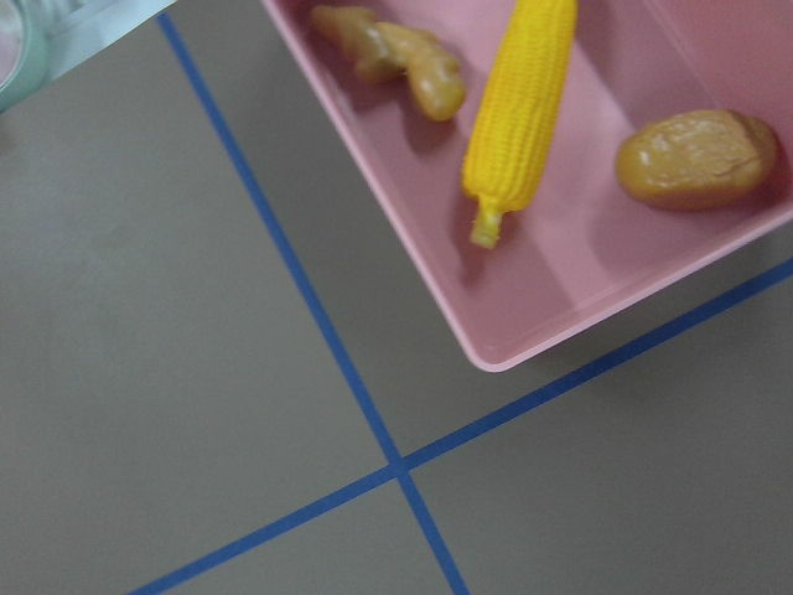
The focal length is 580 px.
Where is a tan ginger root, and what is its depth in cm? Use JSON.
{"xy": [384, 50], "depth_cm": 39.5}
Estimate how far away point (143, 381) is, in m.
0.432
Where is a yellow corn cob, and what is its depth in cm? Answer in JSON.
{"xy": [518, 108], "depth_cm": 35.8}
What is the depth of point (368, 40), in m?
0.397
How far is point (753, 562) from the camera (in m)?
0.365
